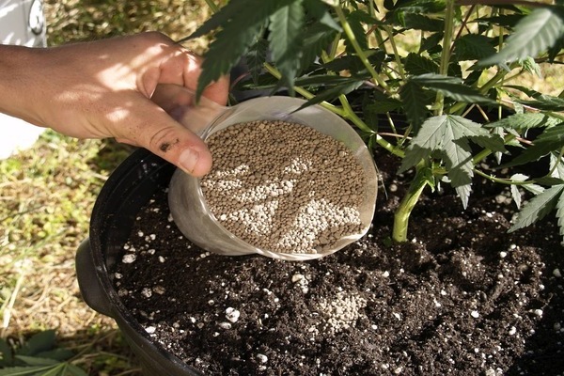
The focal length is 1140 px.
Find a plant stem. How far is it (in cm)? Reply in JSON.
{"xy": [339, 112], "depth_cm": 75.9}
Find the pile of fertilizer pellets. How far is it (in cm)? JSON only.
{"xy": [284, 186], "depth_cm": 80.7}
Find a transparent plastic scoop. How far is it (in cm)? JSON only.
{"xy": [245, 112], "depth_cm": 81.1}
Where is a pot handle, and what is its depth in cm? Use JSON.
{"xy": [90, 280], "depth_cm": 75.5}
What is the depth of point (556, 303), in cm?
79.4
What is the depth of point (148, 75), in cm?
75.4
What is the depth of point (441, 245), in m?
0.83
